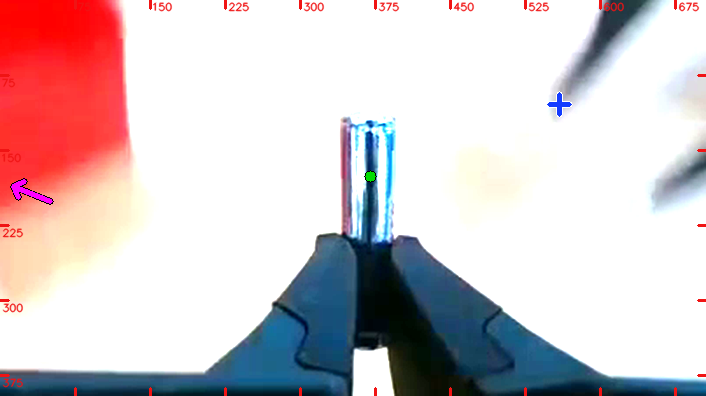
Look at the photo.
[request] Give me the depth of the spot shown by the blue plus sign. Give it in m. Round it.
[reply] around 0.33 m
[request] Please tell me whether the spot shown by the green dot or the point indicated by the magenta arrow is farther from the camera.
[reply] the point indicated by the magenta arrow
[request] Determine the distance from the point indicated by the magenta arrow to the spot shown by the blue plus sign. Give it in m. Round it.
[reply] around 0.28 m
